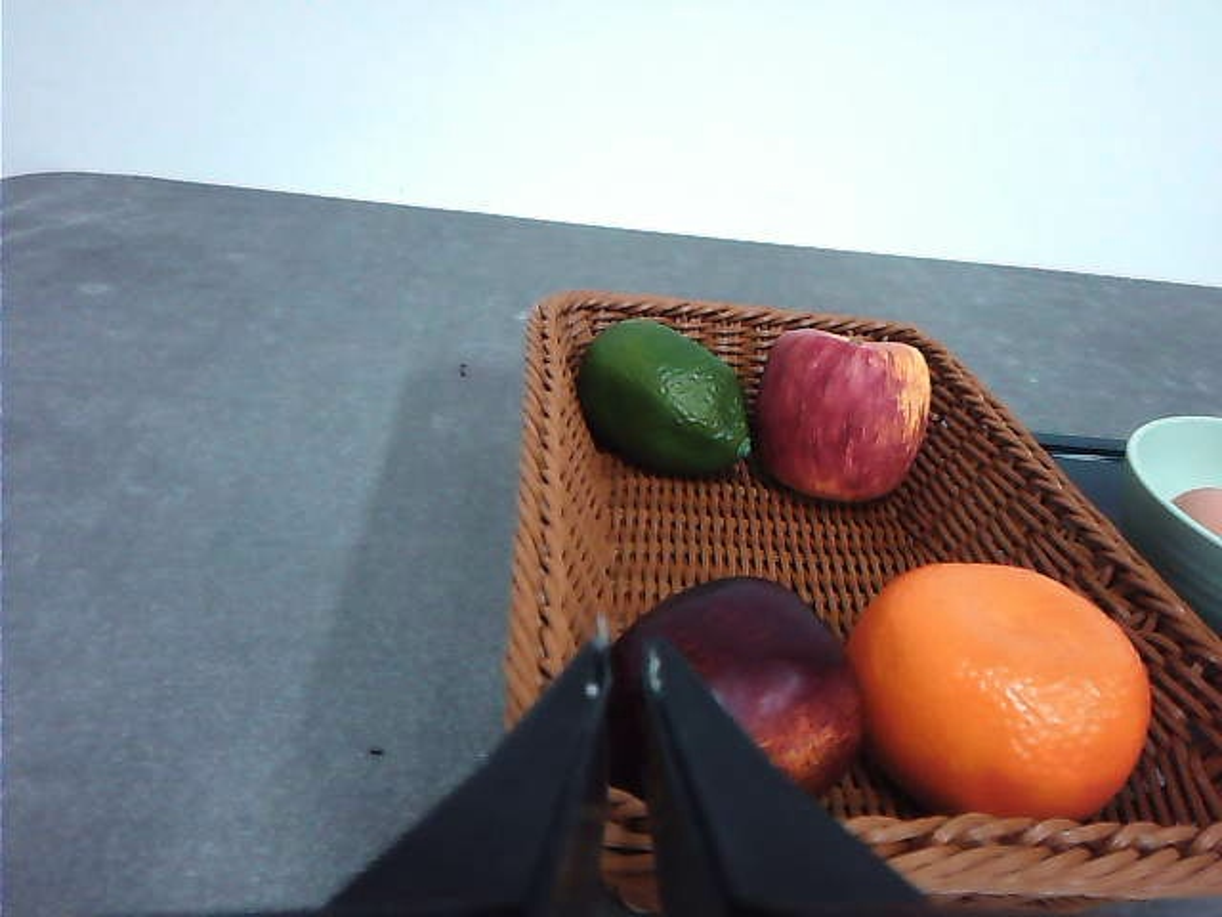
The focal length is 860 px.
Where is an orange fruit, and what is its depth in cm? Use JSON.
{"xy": [1003, 688], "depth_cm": 21.2}
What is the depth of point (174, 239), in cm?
56.3
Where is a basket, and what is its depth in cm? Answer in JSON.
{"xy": [617, 535], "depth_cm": 33.7}
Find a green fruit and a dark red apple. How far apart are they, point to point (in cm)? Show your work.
Green fruit: at (659, 400), depth ≈ 35.0 cm
Dark red apple: at (842, 405), depth ≈ 33.6 cm
Difference across the image ≈ 7.1 cm
Depth difference = 35.0 - 33.6 = 1.4 cm
Straight-line distance = √(difference across the image² + depth difference²) = √(7.1² + 1.4²) = 7.2 cm
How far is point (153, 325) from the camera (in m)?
0.457
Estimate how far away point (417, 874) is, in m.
0.073
